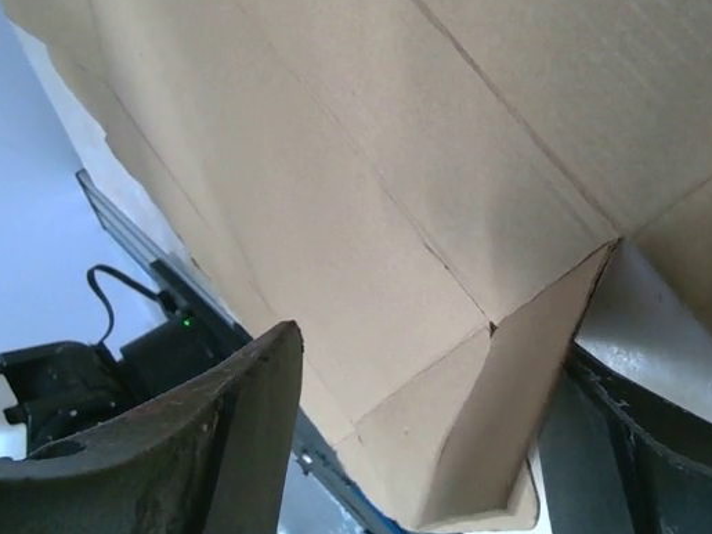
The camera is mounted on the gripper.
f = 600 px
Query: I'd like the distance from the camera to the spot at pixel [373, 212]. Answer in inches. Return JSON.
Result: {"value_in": 7.5}
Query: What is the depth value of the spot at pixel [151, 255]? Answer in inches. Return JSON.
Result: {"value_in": 22.6}
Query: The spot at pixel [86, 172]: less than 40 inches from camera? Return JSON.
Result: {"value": true}
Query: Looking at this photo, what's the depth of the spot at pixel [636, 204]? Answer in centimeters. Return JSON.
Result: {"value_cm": 10.5}
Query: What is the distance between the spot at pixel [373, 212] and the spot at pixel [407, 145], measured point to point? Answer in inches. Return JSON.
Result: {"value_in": 1.5}
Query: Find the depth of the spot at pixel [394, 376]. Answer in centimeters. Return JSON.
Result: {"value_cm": 24.5}
